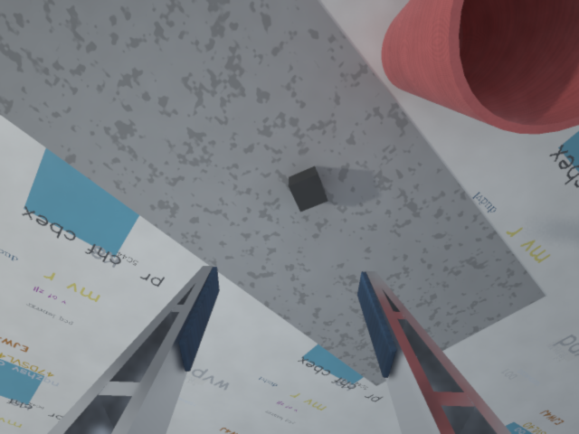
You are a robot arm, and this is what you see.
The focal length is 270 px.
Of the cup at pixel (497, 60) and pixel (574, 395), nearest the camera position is the cup at pixel (497, 60).
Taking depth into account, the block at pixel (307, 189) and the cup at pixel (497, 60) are 127 millimetres apart.
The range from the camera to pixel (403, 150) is 202 millimetres.
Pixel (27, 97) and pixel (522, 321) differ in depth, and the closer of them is pixel (27, 97).
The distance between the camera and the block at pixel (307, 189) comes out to 193 millimetres.
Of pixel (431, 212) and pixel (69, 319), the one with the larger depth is pixel (69, 319).
